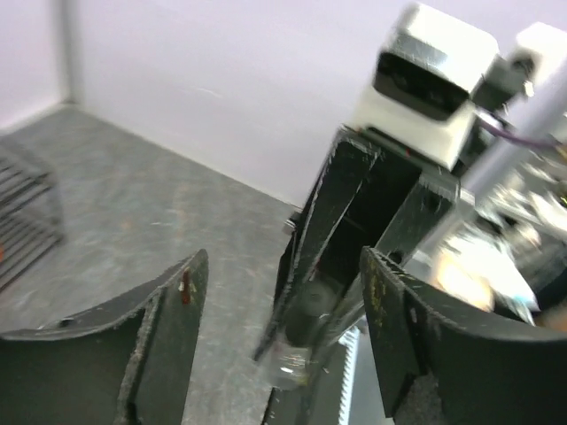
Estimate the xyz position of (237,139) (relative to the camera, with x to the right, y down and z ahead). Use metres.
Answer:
(-0.125, -0.183, 0.852)

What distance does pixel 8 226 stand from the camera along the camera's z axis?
0.588 meters

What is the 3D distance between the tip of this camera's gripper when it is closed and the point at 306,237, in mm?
35

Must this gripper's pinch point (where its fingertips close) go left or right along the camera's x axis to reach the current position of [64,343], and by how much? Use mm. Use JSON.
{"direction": "left", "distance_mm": 36}

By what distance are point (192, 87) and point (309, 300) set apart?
0.748m

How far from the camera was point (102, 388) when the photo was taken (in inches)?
2.68

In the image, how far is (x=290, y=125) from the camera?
79.5cm

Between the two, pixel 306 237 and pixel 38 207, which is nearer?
pixel 306 237

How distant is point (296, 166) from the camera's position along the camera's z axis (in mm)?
856

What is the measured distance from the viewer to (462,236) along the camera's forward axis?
0.970 metres

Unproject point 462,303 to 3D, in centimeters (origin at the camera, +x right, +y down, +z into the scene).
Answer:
(4.6, 2.4, 9.2)

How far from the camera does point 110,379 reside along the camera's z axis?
0.233 ft

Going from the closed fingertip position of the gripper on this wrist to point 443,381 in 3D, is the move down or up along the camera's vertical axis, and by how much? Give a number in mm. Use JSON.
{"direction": "down", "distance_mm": 18}

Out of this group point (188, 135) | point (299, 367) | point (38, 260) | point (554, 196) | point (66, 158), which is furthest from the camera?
point (554, 196)

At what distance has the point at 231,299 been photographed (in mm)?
639

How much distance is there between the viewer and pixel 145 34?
756 millimetres

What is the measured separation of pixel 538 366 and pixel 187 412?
21.33 inches

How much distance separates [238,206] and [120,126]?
376mm

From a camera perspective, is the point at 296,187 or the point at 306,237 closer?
the point at 306,237

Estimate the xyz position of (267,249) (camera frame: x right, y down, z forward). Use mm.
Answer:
(-47, 77, 754)

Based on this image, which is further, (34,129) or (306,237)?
(34,129)

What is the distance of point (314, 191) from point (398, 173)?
0.044 metres

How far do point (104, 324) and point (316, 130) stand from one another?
2.463 ft

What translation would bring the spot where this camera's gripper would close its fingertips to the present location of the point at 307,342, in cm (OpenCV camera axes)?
(1.1, 4.4, 1.9)

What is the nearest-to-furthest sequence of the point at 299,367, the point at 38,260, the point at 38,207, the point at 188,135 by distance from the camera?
the point at 299,367
the point at 38,260
the point at 38,207
the point at 188,135

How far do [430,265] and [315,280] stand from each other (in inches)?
31.31

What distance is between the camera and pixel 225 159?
0.899 metres
